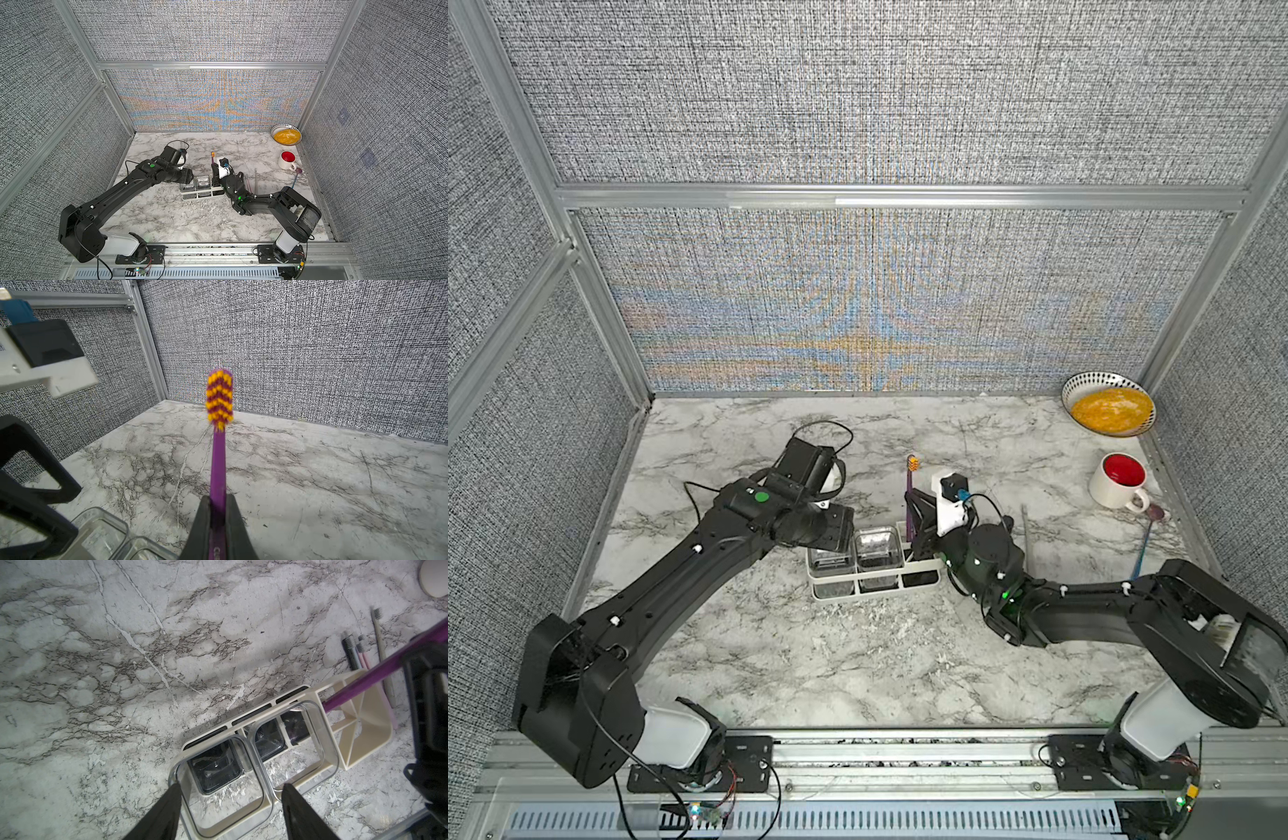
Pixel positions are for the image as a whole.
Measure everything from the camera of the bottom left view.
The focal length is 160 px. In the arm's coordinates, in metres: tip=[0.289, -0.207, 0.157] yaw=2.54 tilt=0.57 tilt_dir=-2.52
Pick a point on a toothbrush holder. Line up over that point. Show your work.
Toothbrush holder: pixel (363, 735)
Spot straight below the gripper: (208, 744)
Gap right in the picture ≈ 0.168 m
Gap up in the picture ≈ 0.020 m
Picture right, in the arm's axes = (cos(yaw), sin(yaw)) = (cos(2.54), sin(2.54)) = (-0.824, 0.566)
Picture up, in the arm's axes = (-sin(yaw), cos(yaw)) = (-0.566, -0.824)
Move = gap right * picture right + gap up * picture up = 0.168 * (-0.824, 0.566) + 0.020 * (-0.566, -0.824) = (-0.150, 0.079) m
Target = tip + move = (0.289, -0.207) + (-0.150, 0.079) = (0.139, -0.128) m
Length of the move = sqrt((-0.150)^2 + 0.079^2) = 0.170 m
Lined up to begin with (within 0.02 m)? 0.170 >= 0.02, so no
